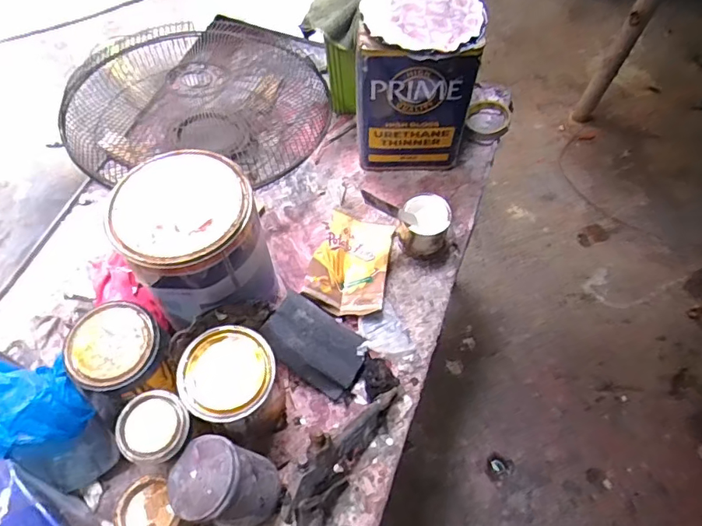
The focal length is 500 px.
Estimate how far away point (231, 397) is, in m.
0.555
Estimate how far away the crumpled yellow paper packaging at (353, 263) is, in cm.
74.1
